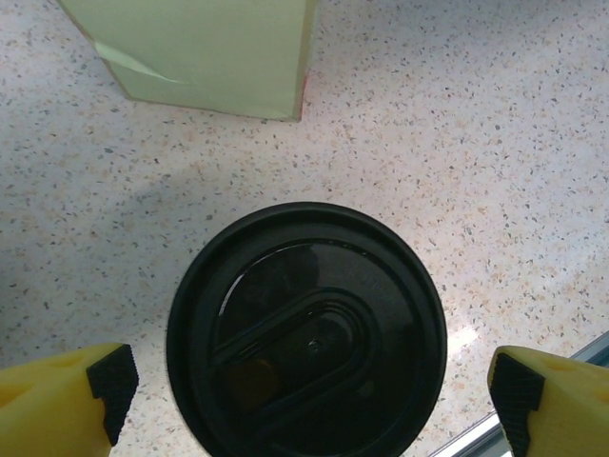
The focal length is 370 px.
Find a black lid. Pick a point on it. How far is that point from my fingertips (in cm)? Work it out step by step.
Where the fingertips would meet: at (309, 364), depth ≈ 9.3 cm
Black lid: at (307, 328), depth ≈ 12.1 cm
Forward = object depth - fingertip depth = 12.1 - 9.3 = 2.8 cm
Right of the fingertips ≈ 0.0 cm
Down from the fingertips ≈ -0.1 cm
Total distance = √(forward² + right² + down²) = √(2.8² + 0.0² + (-0.1)²) = 2.8 cm
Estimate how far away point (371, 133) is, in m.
0.245
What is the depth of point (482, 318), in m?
0.234
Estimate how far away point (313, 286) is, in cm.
12.2
